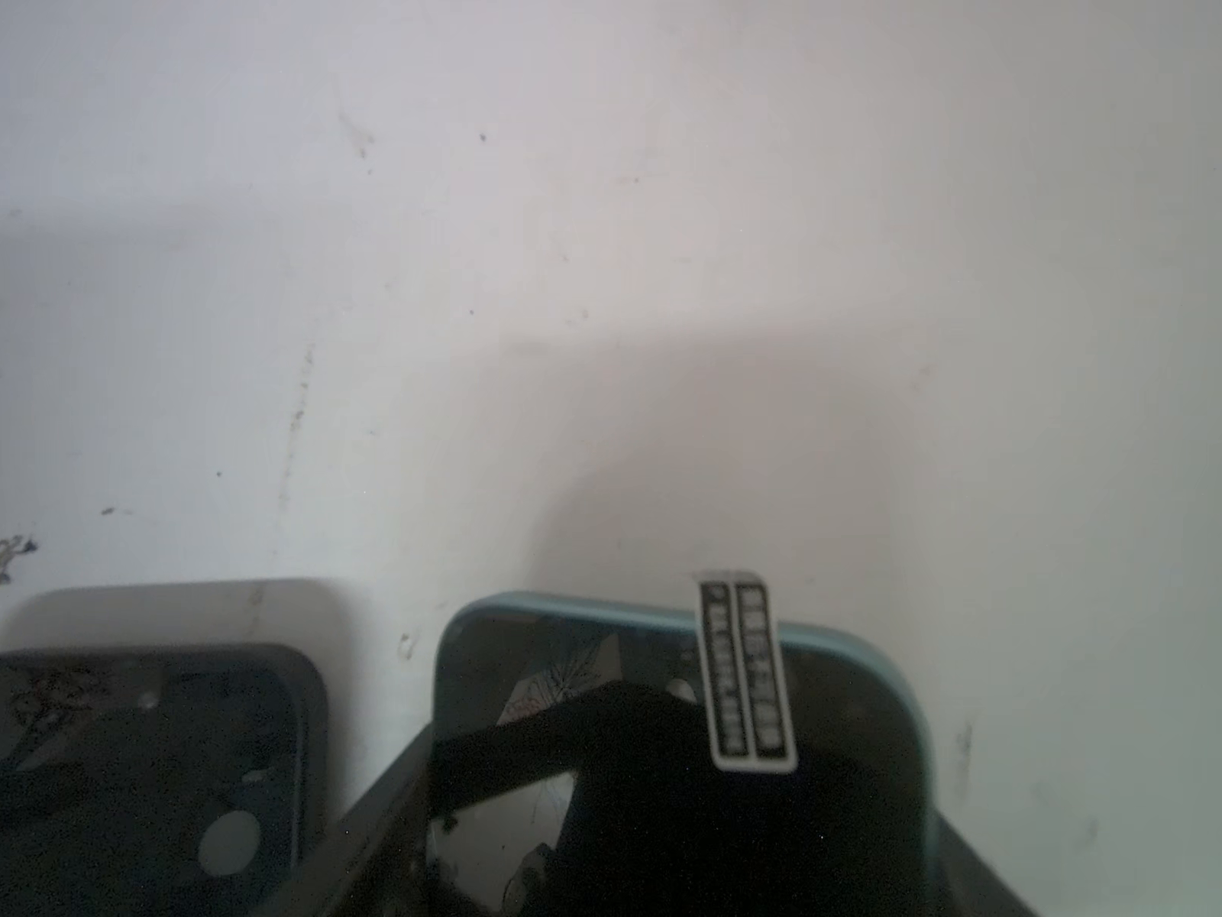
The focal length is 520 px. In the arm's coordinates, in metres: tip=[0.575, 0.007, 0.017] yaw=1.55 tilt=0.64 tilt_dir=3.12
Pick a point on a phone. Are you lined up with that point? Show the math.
Phone: at (118, 778)
Where the gripper would land, going straight down: (637, 738)
Offset right in the picture ≈ -0.090 m
Offset up in the picture ≈ -0.003 m
Picture right, in the arm's axes = (cos(yaw), sin(yaw)) = (cos(1.55), sin(1.55)) = (0.021, 1.000)
Picture up, in the arm's axes = (-sin(yaw), cos(yaw)) = (-1.000, 0.021)
Move = offset right × picture right + offset up × picture up = -0.090 × (0.021, 1.000) + (-0.003) × (-1.000, 0.021) = (0.001, -0.090) m
Goal = tip + move = (0.575, 0.007) + (0.001, -0.090) = (0.576, -0.083) m
Length of the move = √(0.001² + (-0.090)²) = 0.090 m
Lined up (within 0.02 m)? 0.090 ≥ 0.02, so no
